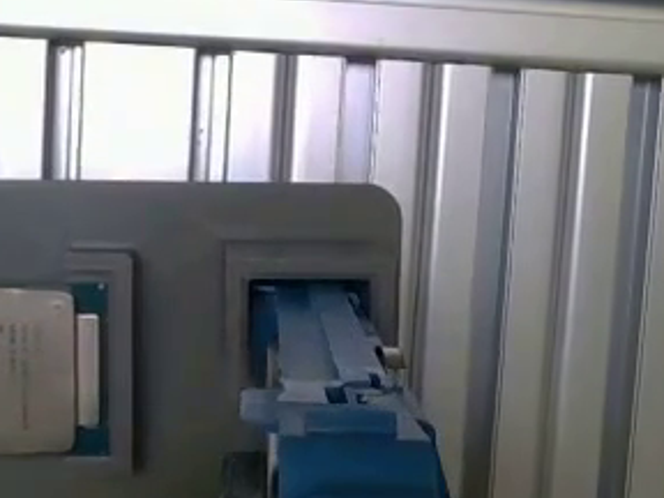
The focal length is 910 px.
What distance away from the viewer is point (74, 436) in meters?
0.23

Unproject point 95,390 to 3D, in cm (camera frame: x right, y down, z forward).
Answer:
(-6.1, 3.6, 22.9)

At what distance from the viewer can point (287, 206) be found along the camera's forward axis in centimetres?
23.9

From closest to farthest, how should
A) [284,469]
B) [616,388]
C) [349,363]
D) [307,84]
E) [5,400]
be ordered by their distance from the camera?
[284,469], [349,363], [5,400], [307,84], [616,388]

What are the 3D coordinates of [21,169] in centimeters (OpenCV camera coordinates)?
(-8.3, -2.1, 23.6)

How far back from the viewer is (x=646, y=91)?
0.850ft

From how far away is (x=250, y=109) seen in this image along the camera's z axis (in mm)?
243

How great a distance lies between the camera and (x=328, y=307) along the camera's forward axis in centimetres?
18.4

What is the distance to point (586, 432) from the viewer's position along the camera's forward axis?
26.7 cm

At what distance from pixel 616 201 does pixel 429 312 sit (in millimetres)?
61

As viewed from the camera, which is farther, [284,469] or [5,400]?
[5,400]

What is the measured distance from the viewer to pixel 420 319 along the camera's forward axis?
0.842 feet

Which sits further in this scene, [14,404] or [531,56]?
[531,56]

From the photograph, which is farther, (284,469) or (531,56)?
(531,56)

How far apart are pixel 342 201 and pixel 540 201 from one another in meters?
0.06

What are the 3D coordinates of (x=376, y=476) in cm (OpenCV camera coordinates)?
(0.5, 2.8, 11.3)

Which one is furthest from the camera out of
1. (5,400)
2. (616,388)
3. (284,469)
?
(616,388)

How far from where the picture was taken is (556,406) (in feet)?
0.87

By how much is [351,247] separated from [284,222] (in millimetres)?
19

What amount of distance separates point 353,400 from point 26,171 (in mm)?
138

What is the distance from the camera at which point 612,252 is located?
26.2cm

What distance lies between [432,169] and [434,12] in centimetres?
4.3

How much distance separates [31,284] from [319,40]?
10.0 centimetres
